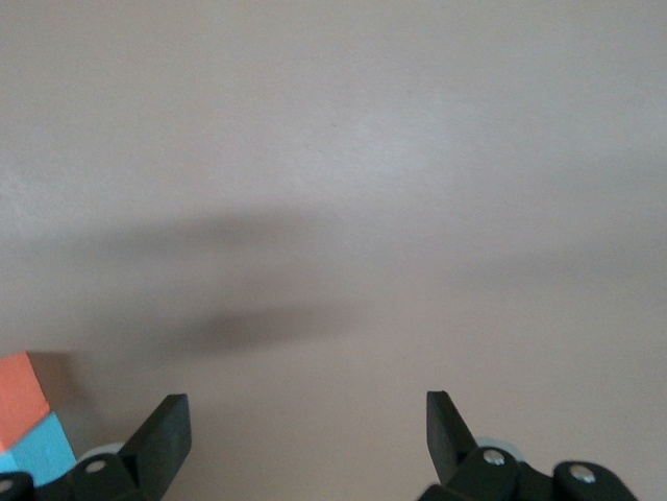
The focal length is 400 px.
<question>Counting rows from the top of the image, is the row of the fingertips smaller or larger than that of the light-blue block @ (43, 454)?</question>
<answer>The row number is smaller for the fingertips.</answer>
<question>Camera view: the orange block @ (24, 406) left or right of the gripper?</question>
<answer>Looks like left.</answer>
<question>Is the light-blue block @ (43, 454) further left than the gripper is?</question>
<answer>yes</answer>
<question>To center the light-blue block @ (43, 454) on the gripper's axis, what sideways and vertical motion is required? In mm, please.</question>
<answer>It's 244 mm left and 139 mm down.</answer>
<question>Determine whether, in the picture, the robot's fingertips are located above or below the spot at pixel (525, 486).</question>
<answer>In the picture, the robot's fingertips are above the spot at pixel (525, 486).</answer>
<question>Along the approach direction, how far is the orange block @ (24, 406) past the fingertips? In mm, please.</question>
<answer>Around 178 mm forward.</answer>
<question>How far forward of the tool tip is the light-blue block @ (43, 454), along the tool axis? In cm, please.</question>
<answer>The light-blue block @ (43, 454): 17.5 cm.</answer>
